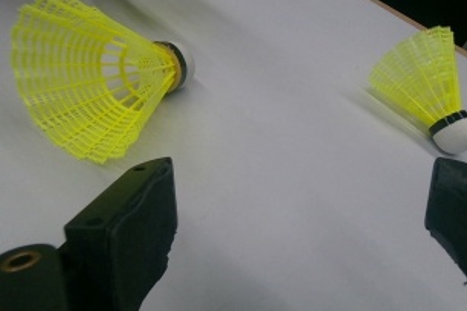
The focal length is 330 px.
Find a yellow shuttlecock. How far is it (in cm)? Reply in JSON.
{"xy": [95, 75], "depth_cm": 15.9}
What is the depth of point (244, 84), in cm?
21.9
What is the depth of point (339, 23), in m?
0.34
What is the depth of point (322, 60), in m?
0.27
